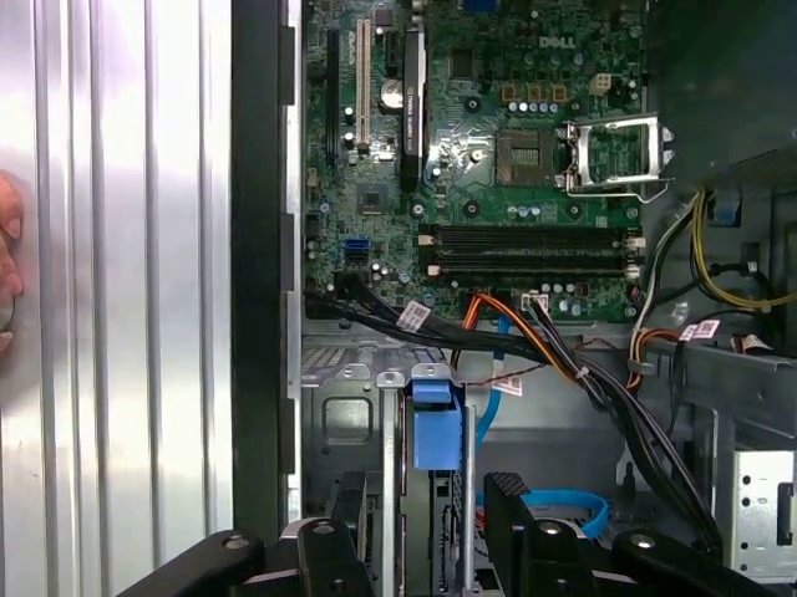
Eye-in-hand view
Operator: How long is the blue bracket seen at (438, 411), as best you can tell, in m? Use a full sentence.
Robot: The overall length of the blue bracket seen at (438, 411) works out to 0.040 m.
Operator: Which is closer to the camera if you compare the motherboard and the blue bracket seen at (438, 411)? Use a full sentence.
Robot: The nearer to the camera, of the motherboard and the blue bracket seen at (438, 411), is the blue bracket.
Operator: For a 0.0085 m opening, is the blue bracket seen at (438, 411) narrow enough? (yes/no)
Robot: No
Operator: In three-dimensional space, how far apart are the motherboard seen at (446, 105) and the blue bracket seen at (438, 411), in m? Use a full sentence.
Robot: In the real scene, the motherboard seen at (446, 105) and the blue bracket seen at (438, 411) are separated by 0.235 m, point to point.
